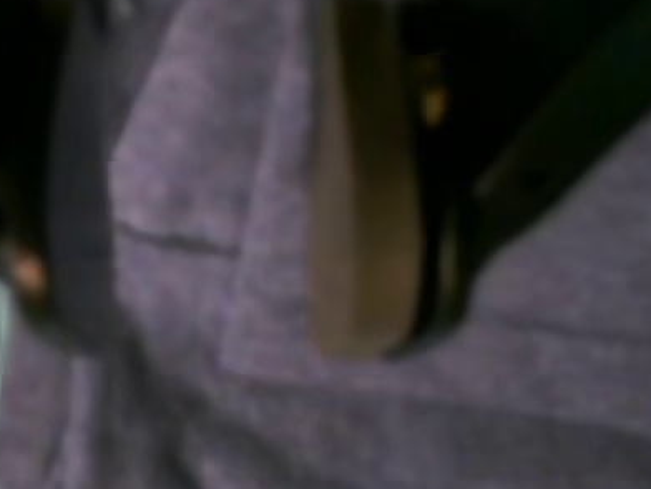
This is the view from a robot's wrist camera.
how far away is the spot at pixel (570,223) from the camera in this shot
(in cm) Reply in plain English.

Estimated at 19.0 centimeters.

what is distance of the spot at pixel (148,283) to the camera
(in cm) Reply in plain English.

I'd estimate 19.2 centimeters.

Camera-to-T-shirt at (216,130) range in cm? Reply in plain English.

Roughly 17.2 centimeters.

nearer the camera? the spot at pixel (215,388) or the spot at pixel (283,253)
Reply in plain English.

It's the spot at pixel (283,253).

dist the T-shirt at (216,130) to the spot at pixel (537,383) in cm? Reply in plain English.

9.5 centimeters or so.

Where along the depth axis is the spot at pixel (630,331), counting from the camera in cm? Reply in plain English.

It's 20.2 centimeters away.

need distance the spot at pixel (148,283) to the spot at pixel (93,414)
(in cm) Reply in plain English.

The distance is about 3.5 centimeters.

what depth is the spot at pixel (93,414) at
(in cm) Reply in plain English.

Maybe 20.1 centimeters.

